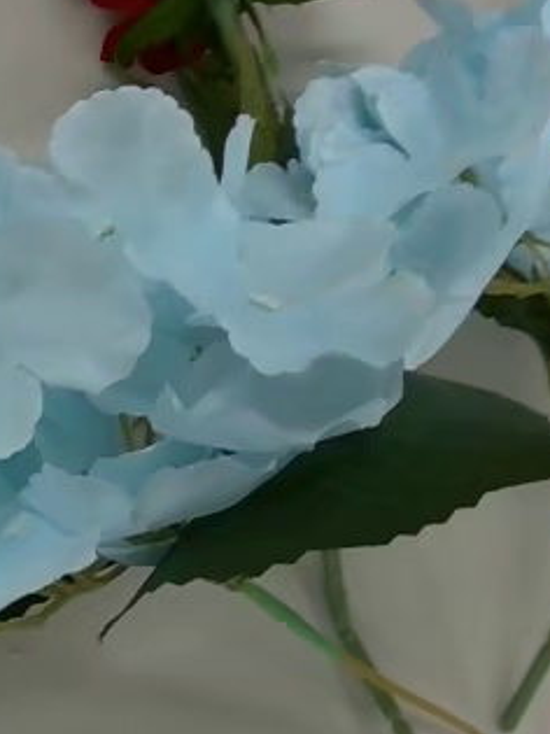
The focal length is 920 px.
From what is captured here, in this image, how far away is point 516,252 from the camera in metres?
0.241

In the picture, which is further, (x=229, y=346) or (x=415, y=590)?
(x=415, y=590)

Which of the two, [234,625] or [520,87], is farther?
[234,625]

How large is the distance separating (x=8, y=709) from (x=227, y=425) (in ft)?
0.398

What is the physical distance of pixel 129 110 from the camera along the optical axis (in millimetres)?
169

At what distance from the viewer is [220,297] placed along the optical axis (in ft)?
0.551

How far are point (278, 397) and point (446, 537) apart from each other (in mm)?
153

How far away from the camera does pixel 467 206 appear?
203mm

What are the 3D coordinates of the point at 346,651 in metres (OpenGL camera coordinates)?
(0.022, -0.087, -0.271)

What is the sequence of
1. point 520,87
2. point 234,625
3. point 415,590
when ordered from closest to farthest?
point 520,87 < point 234,625 < point 415,590

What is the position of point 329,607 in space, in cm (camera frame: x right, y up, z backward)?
(1.7, -7.3, -27.2)

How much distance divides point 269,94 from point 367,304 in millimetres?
114

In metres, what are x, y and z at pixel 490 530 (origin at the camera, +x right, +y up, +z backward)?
(0.072, -0.055, -0.304)

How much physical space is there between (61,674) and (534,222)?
17.1 centimetres

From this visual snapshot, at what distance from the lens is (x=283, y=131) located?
0.265 meters

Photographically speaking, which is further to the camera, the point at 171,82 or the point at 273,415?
the point at 171,82

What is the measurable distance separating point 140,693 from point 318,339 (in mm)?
133

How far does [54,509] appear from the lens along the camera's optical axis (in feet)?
0.497

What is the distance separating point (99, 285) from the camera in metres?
0.152

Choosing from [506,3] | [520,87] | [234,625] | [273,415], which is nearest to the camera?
[273,415]

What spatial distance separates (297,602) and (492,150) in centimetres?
13.9

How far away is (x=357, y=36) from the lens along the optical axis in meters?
0.326

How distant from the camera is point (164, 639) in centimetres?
25.1
